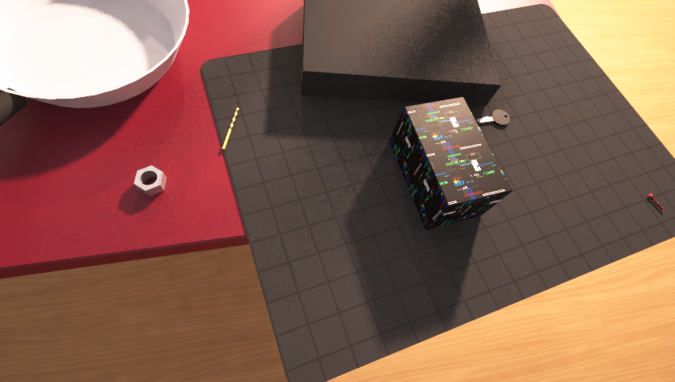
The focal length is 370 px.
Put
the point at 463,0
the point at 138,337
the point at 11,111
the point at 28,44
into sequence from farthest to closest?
the point at 138,337, the point at 463,0, the point at 28,44, the point at 11,111

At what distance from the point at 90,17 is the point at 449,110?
46.4 cm

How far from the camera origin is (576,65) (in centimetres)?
55.5

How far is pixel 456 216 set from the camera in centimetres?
39.5

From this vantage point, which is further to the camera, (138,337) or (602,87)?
(138,337)

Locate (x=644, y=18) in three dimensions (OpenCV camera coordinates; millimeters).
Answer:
(1402, -788, 1708)

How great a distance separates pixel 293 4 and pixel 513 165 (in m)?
0.376

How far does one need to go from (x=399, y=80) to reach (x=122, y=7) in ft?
1.235

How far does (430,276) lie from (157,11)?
1.579ft

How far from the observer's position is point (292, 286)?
14.40 inches

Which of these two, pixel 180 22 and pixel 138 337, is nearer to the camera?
pixel 180 22

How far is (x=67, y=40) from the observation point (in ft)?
1.501

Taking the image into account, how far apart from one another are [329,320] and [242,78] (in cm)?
30.8

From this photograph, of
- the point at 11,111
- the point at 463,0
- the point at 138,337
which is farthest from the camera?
the point at 138,337

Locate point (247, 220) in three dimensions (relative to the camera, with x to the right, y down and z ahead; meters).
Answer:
(-0.094, 0.031, 0.389)

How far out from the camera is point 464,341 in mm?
990

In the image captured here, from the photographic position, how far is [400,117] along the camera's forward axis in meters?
0.409

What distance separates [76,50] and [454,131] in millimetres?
457

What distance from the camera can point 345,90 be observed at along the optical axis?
18.19 inches

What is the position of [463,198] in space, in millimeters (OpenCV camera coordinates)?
(120, 7, 355)

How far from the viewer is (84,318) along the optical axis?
90.4 cm

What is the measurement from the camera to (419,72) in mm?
453
